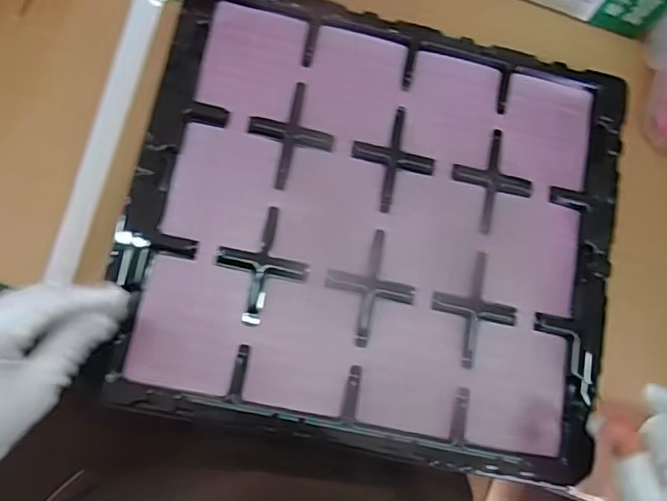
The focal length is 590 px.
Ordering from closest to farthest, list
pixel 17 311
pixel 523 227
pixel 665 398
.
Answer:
1. pixel 17 311
2. pixel 665 398
3. pixel 523 227

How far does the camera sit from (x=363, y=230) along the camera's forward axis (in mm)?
452

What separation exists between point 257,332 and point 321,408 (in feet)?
0.234

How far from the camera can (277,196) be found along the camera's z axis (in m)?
0.453

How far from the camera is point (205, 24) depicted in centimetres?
46.7

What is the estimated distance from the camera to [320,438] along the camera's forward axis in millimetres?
409

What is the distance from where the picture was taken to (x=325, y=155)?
18.19 inches

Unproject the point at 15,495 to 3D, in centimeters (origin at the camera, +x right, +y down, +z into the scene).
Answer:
(-24.7, 19.1, 45.9)

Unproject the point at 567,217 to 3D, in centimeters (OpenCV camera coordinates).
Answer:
(19.0, -2.6, 47.3)

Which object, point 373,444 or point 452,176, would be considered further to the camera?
point 452,176

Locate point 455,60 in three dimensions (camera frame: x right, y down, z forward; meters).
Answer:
(0.101, -0.156, 0.489)

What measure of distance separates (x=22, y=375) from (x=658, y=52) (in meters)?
0.555

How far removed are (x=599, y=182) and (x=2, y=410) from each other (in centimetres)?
44.9

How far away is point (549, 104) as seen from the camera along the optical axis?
1.624 ft

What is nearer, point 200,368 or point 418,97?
point 200,368

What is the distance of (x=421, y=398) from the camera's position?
16.84 inches

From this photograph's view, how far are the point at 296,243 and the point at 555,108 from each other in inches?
9.75

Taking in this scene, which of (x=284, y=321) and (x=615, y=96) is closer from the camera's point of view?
(x=284, y=321)

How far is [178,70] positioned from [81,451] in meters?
0.305

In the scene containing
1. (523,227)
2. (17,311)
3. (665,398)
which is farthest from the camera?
(523,227)

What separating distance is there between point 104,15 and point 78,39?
30 millimetres

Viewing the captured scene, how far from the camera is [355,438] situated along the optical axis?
41.3 cm

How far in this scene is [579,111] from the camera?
1.629 feet
